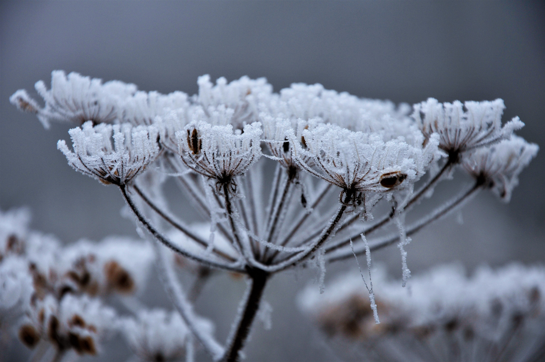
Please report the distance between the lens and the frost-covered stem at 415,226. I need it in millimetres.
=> 96
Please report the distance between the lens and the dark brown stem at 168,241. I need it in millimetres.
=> 86
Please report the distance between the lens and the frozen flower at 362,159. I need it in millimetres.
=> 73
